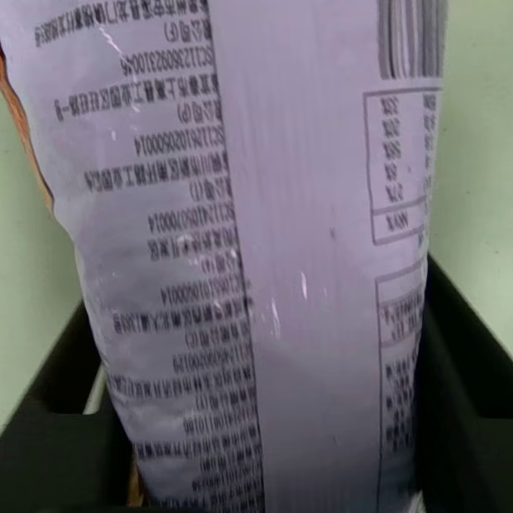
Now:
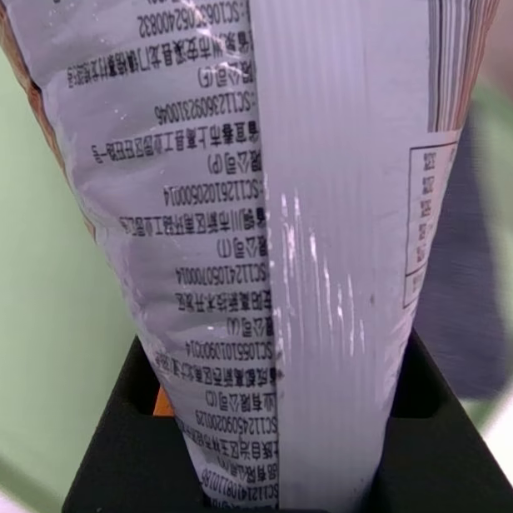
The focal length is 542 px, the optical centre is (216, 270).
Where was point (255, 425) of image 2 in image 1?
moved
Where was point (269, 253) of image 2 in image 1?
moved
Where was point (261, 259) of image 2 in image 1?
moved
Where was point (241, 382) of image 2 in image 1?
moved
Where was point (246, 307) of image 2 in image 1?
moved
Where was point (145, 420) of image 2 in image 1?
on the gripper
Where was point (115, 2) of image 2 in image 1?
moved
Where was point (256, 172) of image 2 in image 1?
moved
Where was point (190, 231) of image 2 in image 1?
moved
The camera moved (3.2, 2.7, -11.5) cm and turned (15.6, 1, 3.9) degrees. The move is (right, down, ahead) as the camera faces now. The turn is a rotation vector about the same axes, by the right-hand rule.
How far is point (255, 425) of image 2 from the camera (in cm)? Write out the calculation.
Match in image 1: it moved, so can't triangulate
Estimated depth ≈ 6.5 cm
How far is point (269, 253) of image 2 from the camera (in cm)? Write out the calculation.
Match in image 1: it moved, so can't triangulate
Estimated depth ≈ 5.8 cm
